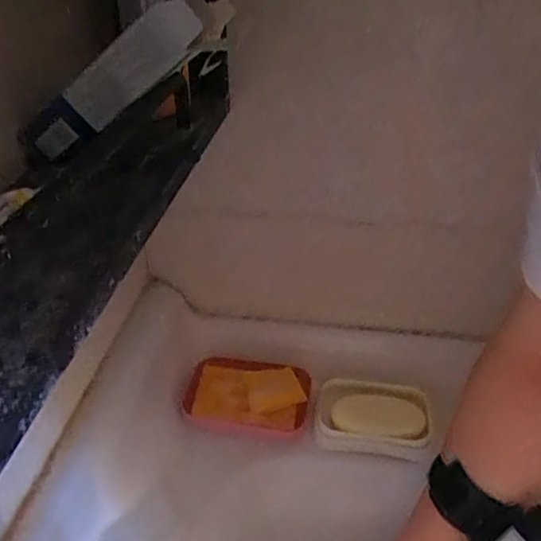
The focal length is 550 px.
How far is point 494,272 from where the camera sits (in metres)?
0.58

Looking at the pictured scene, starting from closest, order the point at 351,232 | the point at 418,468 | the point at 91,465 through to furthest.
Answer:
the point at 91,465, the point at 418,468, the point at 351,232

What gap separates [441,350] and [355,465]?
16.2 cm

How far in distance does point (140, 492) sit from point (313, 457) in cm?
17.1

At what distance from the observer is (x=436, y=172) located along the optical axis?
53.8 cm

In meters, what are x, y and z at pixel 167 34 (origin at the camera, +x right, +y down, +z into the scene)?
(-0.061, -0.141, 0.330)

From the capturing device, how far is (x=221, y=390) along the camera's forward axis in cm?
57.1

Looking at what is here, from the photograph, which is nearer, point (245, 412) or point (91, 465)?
point (91, 465)

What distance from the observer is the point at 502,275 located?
0.58 m

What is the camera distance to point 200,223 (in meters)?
0.60

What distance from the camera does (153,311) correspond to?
607 mm

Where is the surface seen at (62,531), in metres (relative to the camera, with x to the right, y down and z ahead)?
(-0.169, 0.212, 0.450)

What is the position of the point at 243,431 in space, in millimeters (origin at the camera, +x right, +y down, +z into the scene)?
(-27, 161, 554)

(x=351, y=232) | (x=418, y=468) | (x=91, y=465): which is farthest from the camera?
(x=351, y=232)

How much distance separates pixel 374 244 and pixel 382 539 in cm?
29.1

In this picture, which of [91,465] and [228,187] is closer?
[91,465]

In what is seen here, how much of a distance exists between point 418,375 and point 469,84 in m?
0.30

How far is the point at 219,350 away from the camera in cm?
61.8

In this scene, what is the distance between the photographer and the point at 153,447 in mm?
522

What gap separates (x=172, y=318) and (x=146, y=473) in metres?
0.18

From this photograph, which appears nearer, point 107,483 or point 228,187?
point 107,483

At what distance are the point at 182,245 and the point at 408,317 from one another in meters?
0.27

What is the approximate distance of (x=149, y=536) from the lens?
0.48m
